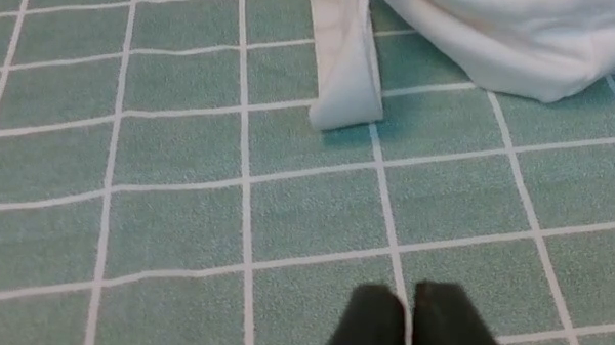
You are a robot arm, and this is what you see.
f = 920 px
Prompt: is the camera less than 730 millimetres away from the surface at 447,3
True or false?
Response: true

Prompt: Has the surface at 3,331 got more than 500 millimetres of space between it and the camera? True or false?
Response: false

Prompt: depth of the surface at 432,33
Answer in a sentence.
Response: Relative to the camera, the surface at 432,33 sits at a depth of 339 millimetres.

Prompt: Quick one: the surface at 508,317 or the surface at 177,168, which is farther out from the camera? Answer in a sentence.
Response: In terms of distance to the camera, between the surface at 177,168 and the surface at 508,317 the larger belongs to the surface at 177,168.

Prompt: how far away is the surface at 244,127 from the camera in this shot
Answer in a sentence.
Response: The photo places the surface at 244,127 at a depth of 346 millimetres.

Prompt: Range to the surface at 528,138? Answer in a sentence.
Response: The distance from the camera to the surface at 528,138 is 329 millimetres.

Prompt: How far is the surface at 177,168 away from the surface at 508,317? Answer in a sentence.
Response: A string stretched from the surface at 177,168 to the surface at 508,317 would measure 129 millimetres.

